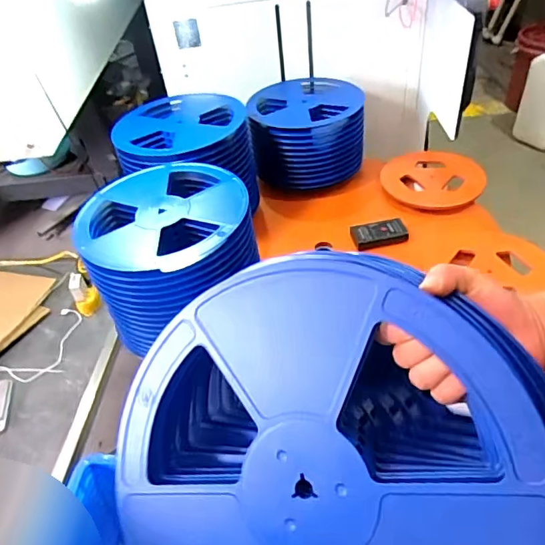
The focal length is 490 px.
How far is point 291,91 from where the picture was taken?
141.0 centimetres

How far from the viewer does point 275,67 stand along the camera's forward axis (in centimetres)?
156.9

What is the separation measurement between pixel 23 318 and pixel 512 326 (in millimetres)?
1165

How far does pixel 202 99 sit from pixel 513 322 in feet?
3.564

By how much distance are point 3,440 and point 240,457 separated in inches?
30.44

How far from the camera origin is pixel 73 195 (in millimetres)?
2317

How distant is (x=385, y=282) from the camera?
33.8 cm

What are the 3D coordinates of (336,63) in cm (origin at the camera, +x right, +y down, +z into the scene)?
(20.3, -66.5, 155.5)

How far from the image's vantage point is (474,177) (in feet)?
4.264

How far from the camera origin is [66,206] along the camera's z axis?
2.324 metres

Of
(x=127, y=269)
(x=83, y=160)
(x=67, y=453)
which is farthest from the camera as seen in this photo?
(x=83, y=160)

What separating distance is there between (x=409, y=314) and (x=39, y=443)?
2.983 feet

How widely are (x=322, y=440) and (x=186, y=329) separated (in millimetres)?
138

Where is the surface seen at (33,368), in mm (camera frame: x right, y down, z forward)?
(-545, 219, 1115)

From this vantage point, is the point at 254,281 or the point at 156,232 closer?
the point at 254,281

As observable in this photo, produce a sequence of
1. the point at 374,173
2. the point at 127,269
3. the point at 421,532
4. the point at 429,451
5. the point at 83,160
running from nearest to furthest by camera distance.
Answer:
the point at 421,532
the point at 429,451
the point at 127,269
the point at 374,173
the point at 83,160

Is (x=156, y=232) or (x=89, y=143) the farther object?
(x=89, y=143)

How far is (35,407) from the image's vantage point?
102.1 cm

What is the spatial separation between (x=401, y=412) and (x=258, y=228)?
939 mm

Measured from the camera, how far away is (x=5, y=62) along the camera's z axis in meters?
1.066

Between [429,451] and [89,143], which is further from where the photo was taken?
[89,143]

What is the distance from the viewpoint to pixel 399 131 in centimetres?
170.4

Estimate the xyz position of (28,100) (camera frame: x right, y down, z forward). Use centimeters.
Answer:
(-53.4, -37.6, 106.7)
